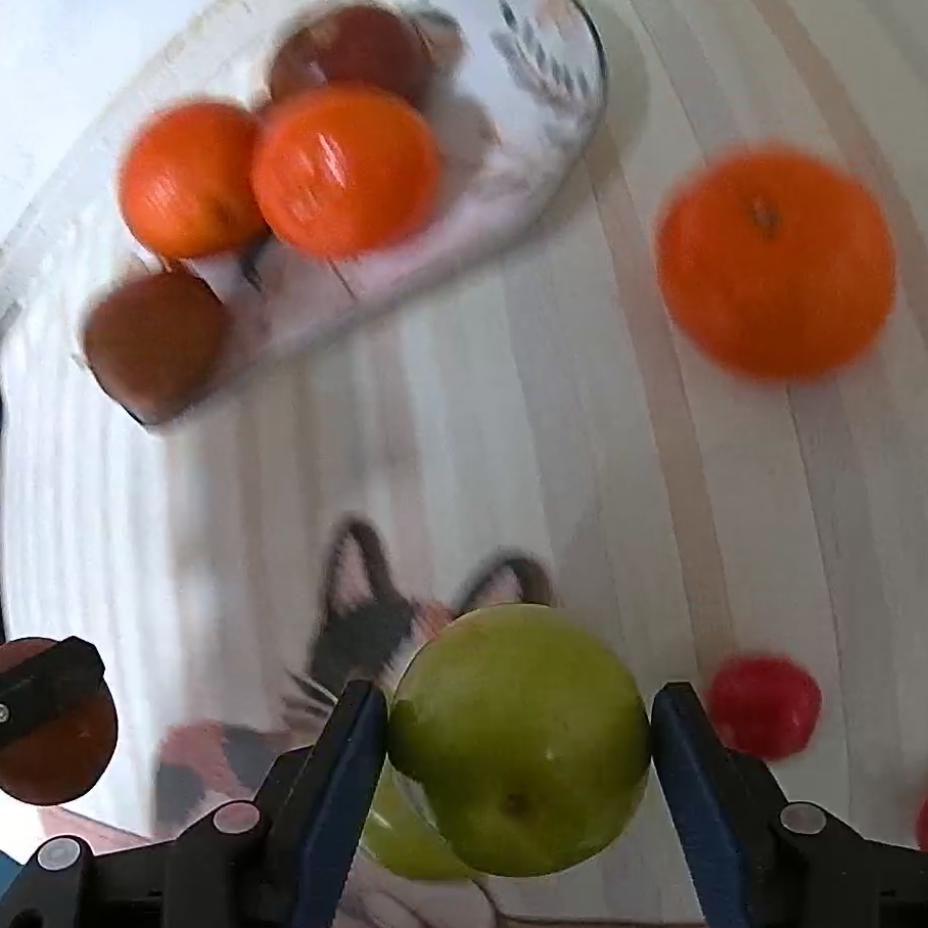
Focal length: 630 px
In terms of width, is the green apple at 518,727 larger than 10 cm?
(A) No
(B) Yes
A
Left or right: in which direction does the orange at 774,247 need to move to be horizontally centred, with the camera kept still?
(A) left
(B) right
A
In the image, should the orange at 774,247 move up or down to reach the green apple at 518,727?
(A) up
(B) down
B
